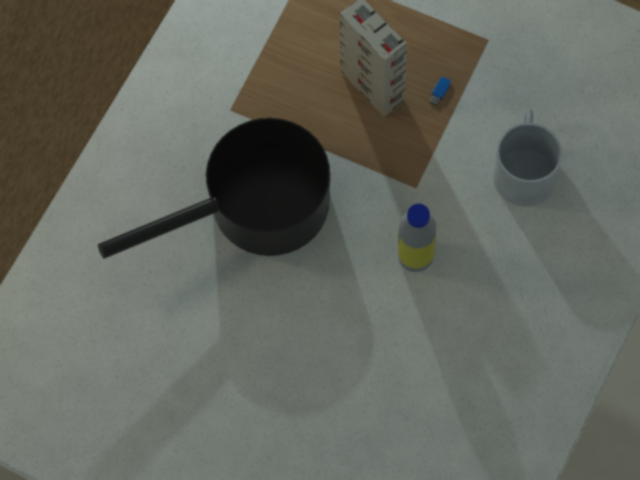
camera-to-box located at (373, 56) distance - 2.7 m
camera-to-mug located at (527, 163) distance - 2.8 m
camera-to-spot at (49, 338) distance - 2.7 m
camera-to-pot located at (255, 191) distance - 2.8 m
camera-to-plug located at (440, 90) distance - 2.8 m
camera-to-spot at (85, 254) distance - 2.8 m
